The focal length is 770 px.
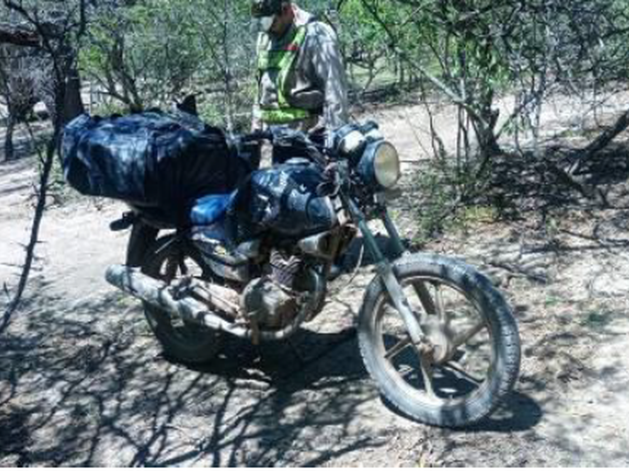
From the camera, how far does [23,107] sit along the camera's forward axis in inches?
173

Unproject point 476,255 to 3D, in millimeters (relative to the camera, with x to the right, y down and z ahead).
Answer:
(1052, 125, 5014)

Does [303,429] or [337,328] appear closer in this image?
[303,429]

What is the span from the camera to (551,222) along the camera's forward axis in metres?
5.36

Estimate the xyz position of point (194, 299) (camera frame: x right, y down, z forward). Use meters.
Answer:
(-0.59, 0.31, 3.83)

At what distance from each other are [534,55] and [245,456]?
3.72 m

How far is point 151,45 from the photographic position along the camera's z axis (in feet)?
40.7

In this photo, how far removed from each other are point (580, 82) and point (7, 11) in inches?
252

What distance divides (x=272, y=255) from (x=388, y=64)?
8396 mm

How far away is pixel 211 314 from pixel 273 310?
0.41 m

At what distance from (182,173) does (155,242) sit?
0.63 m

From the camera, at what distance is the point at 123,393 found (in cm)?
394

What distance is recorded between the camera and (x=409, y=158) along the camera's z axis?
27.9 ft

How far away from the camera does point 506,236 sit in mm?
5258

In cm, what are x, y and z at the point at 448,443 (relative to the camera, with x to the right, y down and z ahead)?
(53, 82, 307)

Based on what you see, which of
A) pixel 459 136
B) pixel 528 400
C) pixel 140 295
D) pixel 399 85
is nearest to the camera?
pixel 528 400

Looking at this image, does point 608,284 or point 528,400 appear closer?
point 528,400

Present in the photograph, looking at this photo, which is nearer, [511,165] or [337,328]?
[337,328]

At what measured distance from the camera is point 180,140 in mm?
3641

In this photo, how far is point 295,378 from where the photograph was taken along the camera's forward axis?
3.83 metres

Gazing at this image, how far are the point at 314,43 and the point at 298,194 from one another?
1679 millimetres

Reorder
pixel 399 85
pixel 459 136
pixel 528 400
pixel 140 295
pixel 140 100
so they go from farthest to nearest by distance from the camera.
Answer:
1. pixel 399 85
2. pixel 140 100
3. pixel 459 136
4. pixel 140 295
5. pixel 528 400

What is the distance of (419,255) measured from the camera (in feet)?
10.4
